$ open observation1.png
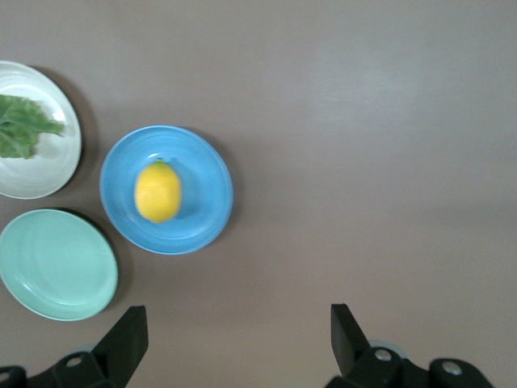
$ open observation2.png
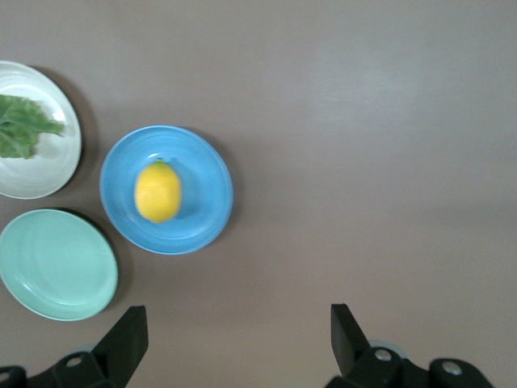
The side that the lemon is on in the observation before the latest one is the left.
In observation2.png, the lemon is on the left.
